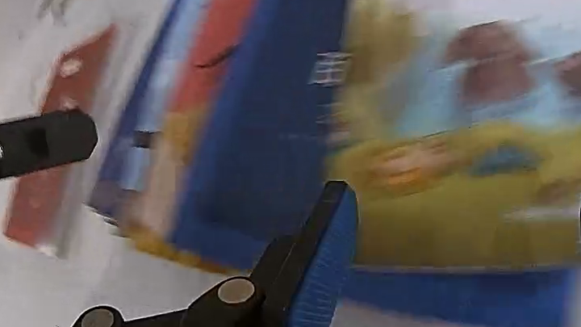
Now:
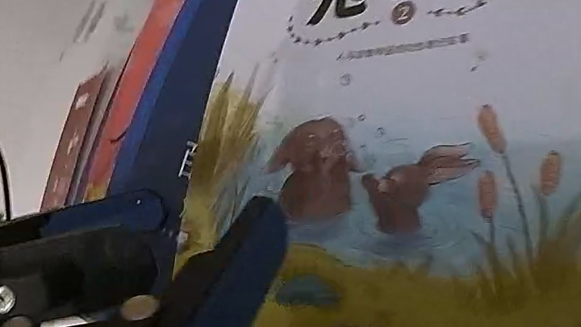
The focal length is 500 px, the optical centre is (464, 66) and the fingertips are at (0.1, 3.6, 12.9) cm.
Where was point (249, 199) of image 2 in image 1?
[425, 91]
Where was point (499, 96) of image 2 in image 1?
out of view
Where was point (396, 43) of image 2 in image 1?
out of view
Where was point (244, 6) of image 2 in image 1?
out of view
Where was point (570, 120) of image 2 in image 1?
out of view
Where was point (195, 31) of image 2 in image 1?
out of view
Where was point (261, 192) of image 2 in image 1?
[437, 84]
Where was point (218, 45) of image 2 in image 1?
out of view
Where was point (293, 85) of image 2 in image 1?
out of view
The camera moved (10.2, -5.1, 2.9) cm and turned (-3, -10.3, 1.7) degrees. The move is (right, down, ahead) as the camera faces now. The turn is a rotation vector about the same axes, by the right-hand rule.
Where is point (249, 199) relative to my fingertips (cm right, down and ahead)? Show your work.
Same point in image 1: (425, 91)
Lens distortion: too large to triangulate
Estimated depth ≈ 17.4 cm
Right of the camera ≈ -8.3 cm
Down from the camera ≈ 5.1 cm
From the fingertips = (right, down, depth) - fingertips = (-8.3, 5.1, 17.4) - (0.1, 3.6, 12.9) = (-8.4, 1.5, 4.5) cm
If I closed now, would that point be between the fingertips? no
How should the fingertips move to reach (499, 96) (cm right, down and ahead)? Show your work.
Same point in image 1: out of view, so can't triangulate
Estimated depth ≈ 15.9 cm
Right of the camera = (x - centre x) × depth / focal length = (499 - 464) × 15.9 / 500 = 1.1 cm
Down from the camera = (y - centre y) × depth / focal length = (96 - 66) × 15.9 / 500 = 1.0 cm
From the fingertips = (right, down, depth) - fingertips = (1.1, 1.0, 15.9) - (0.1, 3.6, 12.9) = (1.0, -2.6, 3.0) cm
If I closed now, would that point be between the fingertips? no
